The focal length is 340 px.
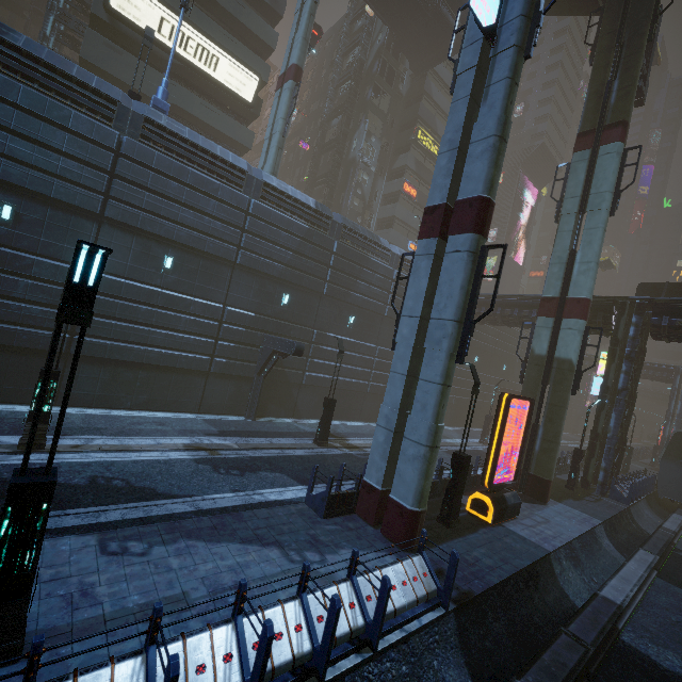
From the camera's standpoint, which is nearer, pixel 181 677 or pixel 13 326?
pixel 181 677

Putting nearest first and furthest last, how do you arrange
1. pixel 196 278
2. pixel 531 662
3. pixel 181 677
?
pixel 181 677, pixel 531 662, pixel 196 278

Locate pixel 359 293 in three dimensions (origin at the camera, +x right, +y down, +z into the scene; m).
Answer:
(1.32, -3.36, 24.14)

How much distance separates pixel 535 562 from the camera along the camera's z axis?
35.2 ft

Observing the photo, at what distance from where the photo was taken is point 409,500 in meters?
9.52

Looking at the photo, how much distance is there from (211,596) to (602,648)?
9.96 m

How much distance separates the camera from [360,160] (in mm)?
35969

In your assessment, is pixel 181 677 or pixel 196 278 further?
pixel 196 278

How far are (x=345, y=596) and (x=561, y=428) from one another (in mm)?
14665

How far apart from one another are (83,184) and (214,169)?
585 centimetres

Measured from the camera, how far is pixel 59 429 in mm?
4695

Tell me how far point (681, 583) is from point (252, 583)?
1789 centimetres

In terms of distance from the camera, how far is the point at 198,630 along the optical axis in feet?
16.0

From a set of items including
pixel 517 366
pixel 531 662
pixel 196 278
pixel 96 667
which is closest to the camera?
pixel 96 667

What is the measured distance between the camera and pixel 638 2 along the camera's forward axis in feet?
56.7

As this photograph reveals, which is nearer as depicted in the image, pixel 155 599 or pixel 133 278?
pixel 155 599

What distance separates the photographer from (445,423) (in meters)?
33.5

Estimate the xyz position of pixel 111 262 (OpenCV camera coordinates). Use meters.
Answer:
(-10.13, -3.45, 15.04)

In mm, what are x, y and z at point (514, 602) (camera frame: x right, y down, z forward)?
(4669, 7055, 9195)

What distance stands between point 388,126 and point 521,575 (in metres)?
44.2

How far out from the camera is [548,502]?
16.9 metres

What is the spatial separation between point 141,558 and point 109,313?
11612 millimetres

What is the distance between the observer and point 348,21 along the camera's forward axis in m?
40.2
